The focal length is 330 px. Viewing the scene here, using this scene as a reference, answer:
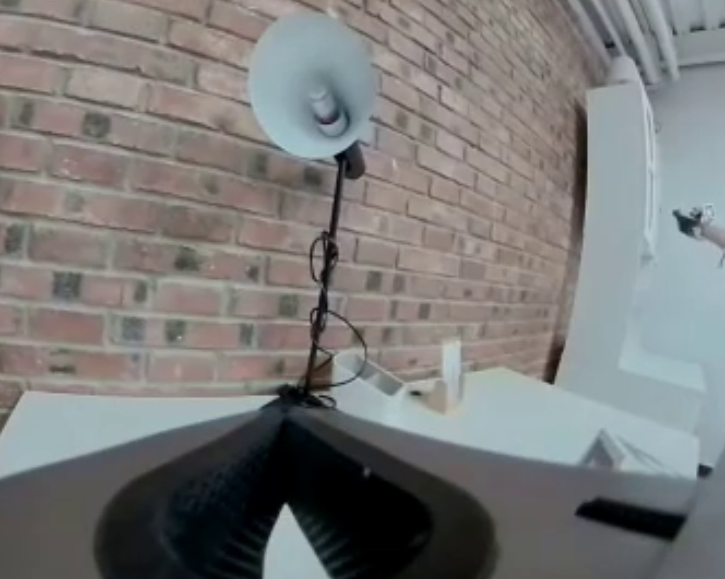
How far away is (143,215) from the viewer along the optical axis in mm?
393

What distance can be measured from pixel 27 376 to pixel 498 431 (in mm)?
803

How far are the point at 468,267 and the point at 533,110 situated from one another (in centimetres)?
68.2

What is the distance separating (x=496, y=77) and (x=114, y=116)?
1.04m

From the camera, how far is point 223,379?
527mm

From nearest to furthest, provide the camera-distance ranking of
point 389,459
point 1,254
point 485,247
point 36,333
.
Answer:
point 389,459, point 1,254, point 36,333, point 485,247

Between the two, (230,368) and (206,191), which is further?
(230,368)

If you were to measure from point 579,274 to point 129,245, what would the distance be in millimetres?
1618

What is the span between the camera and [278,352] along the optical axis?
58.8 cm

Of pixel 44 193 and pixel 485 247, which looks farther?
pixel 485 247

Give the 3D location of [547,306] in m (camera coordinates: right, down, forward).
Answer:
(0.770, 0.083, 1.360)

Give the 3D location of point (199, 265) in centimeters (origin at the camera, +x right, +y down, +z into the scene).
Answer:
(-24.9, -3.4, 46.4)

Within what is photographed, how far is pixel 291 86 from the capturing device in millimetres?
328

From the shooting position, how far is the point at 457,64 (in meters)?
0.77

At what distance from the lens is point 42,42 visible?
0.780 feet

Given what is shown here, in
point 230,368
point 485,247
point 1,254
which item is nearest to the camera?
point 1,254

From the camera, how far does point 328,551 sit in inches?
3.53

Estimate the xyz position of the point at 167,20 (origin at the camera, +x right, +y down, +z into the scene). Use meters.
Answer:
(-0.277, -0.411, 0.342)

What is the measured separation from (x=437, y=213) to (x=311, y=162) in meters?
0.37

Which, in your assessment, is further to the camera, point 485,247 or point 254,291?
point 485,247

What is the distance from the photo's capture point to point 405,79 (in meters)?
0.66

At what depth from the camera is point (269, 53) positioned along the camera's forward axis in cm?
28.8

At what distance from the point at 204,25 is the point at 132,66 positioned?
140 millimetres
